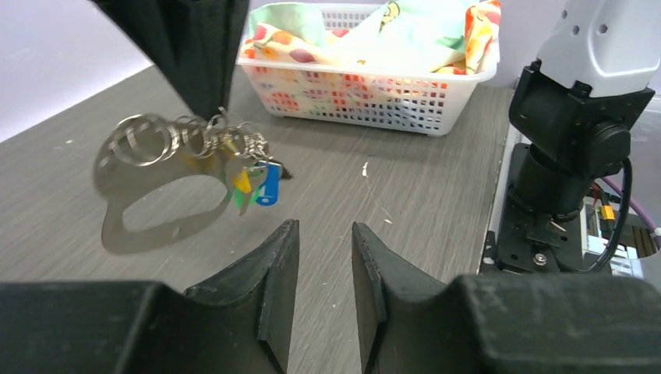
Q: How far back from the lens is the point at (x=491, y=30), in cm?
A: It's 40.5 centimetres away.
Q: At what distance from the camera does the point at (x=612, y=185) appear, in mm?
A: 363 millimetres.
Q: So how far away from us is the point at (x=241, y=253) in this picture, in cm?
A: That's 33.9 centimetres.
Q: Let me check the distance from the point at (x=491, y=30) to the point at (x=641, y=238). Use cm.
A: About 27.5 centimetres, straight-line.
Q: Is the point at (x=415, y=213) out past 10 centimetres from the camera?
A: Yep.
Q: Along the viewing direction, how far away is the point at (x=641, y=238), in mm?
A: Looks like 324 millimetres.
